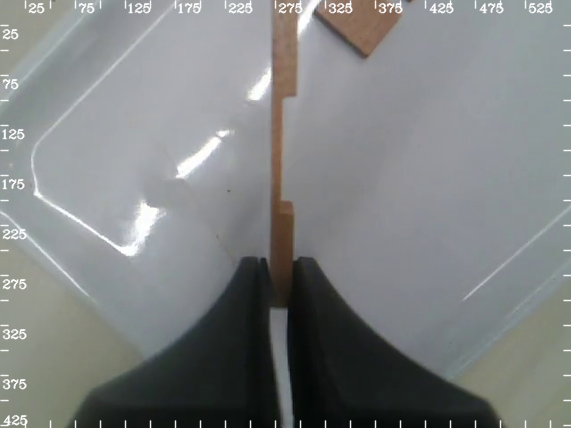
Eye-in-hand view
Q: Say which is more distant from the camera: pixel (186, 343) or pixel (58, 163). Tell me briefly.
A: That's pixel (58, 163).
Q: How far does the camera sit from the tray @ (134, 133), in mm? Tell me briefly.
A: Roughly 162 mm.
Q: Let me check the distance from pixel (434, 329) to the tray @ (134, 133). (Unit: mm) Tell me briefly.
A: Estimated: 139 mm.
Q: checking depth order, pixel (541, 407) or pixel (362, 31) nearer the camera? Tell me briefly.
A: It's pixel (362, 31).
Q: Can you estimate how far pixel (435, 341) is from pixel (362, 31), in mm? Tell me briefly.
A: Looks like 123 mm.
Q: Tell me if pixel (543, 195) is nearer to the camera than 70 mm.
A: No.
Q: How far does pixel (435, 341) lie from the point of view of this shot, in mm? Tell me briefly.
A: Pixel (435, 341) sits about 178 mm away.
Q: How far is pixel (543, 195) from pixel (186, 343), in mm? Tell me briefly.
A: Somewhere around 153 mm.
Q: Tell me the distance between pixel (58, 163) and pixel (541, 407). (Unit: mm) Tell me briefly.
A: They're about 217 mm apart.
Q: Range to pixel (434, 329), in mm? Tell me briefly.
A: Estimated at 178 mm.
